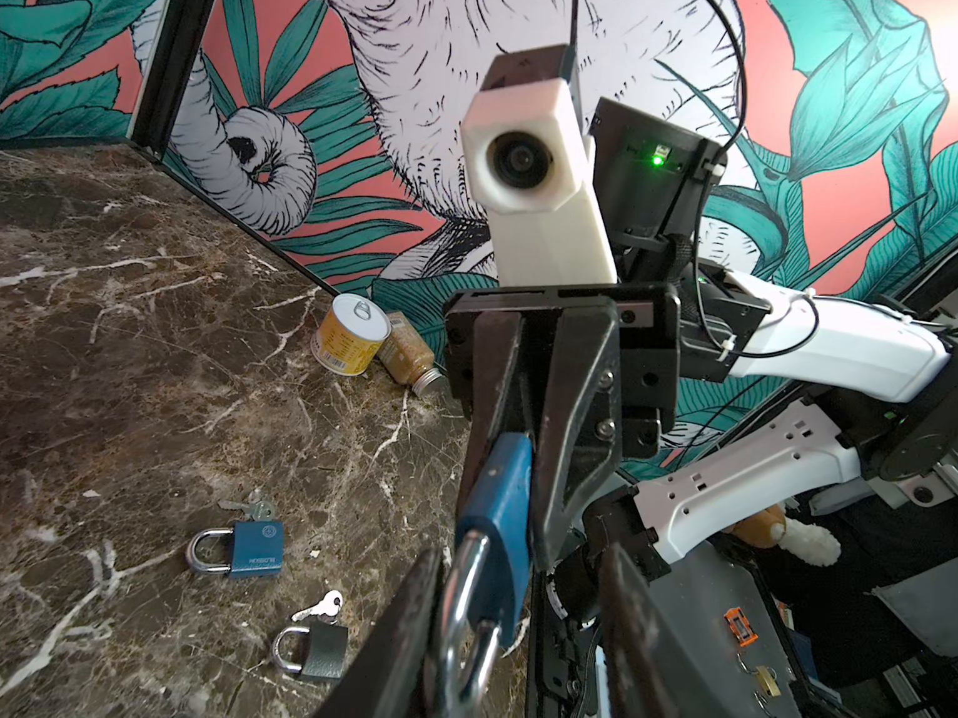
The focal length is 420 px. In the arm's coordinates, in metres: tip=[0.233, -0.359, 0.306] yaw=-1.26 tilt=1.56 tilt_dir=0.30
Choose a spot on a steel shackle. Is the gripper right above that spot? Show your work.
Steel shackle: at (462, 604)
Where the gripper would land: (490, 596)
Error right in the picture ≈ -0.013 m
Error up in the picture ≈ -0.012 m
Picture right, in the arm's axes = (cos(yaw), sin(yaw)) = (cos(-1.26), sin(-1.26)) = (0.306, -0.952)
Picture up, in the arm's axes = (-sin(yaw), cos(yaw)) = (0.952, 0.306)
Move = error right · picture right + error up · picture up = -0.013 · (0.306, -0.952) + (-0.012) · (0.952, 0.306) = (-0.015, 0.009) m
Goal = tip + move = (0.233, -0.359) + (-0.015, 0.009) = (0.218, -0.350) m
Length of the move = √((-0.015)² + 0.009²) = 0.017 m
Lined up (within 0.02 m)? 0.017 < 0.02, so yes
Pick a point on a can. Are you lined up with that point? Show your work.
Can: at (349, 345)
Where the gripper would land: (490, 596)
Error right in the picture ≈ -0.067 m
Error up in the picture ≈ 0.376 m
Picture right, in the arm's axes = (cos(yaw), sin(yaw)) = (cos(-1.26), sin(-1.26)) = (0.306, -0.952)
Picture up, in the arm's axes = (-sin(yaw), cos(yaw)) = (0.952, 0.306)
Move = error right · picture right + error up · picture up = -0.067 · (0.306, -0.952) + 0.376 · (0.952, 0.306) = (0.337, 0.179) m
Goal = tip + move = (0.233, -0.359) + (0.337, 0.179) = (0.570, -0.180) m
Length of the move = √(0.337² + 0.179²) = 0.382 m
Lined up (within 0.02 m)? 0.382 ≥ 0.02, so no
